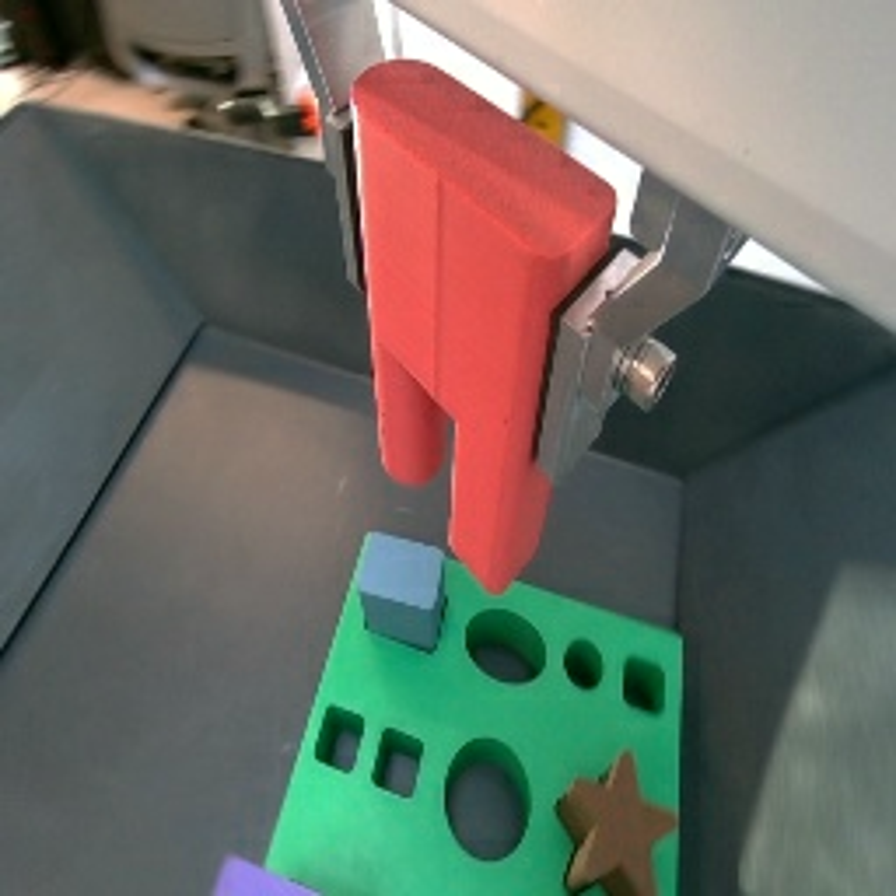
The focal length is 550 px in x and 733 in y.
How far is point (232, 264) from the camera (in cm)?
51.0
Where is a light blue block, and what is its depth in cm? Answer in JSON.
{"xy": [400, 582], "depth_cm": 33.7}
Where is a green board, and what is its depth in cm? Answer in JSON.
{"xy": [603, 687], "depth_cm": 35.7}
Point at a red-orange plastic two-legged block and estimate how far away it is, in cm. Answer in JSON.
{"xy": [477, 229], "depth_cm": 10.9}
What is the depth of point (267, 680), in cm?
41.1
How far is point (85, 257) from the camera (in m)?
0.499
